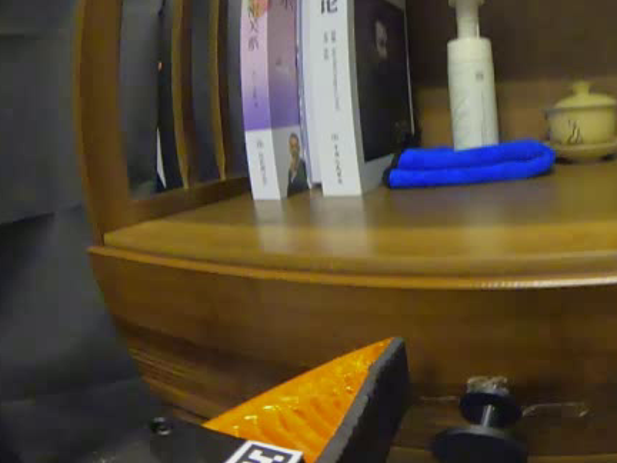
Question: What's the distance from my viewpoint to the blue cloth located at (470, 165)?
Answer: approximately 34.1 cm

Question: How far away from the viewer does the lidded cup located at (582, 119) sit?
Answer: approximately 33.7 cm

Question: Please give distance of the white pump bottle located at (472, 73) from the blue cloth located at (470, 165).
Answer: approximately 10.6 cm

Question: Give the 3D distance separating the lidded cup located at (582, 119) and the surface at (359, 195).
Answer: approximately 20.6 cm

